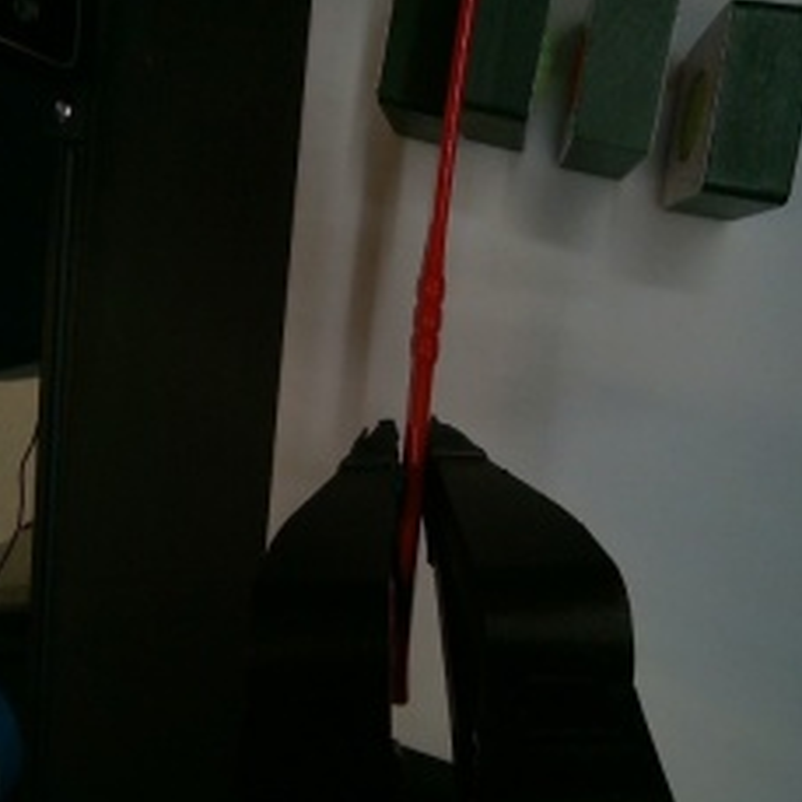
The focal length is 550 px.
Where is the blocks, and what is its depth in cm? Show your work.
Position in the image: (632, 110)
Edges: (584, 59), (663, 75)
Span in the image = sqrt((663 - 584)^2 + (75 - 59)^2) = 81 px
Actual span: about 1.9 cm
Depth = focal length * actual span / span in the image = 550 * 1.9 / 81 = 12.9 cm
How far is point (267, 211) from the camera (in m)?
0.200
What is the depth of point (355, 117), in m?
0.190
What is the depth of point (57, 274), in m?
0.219
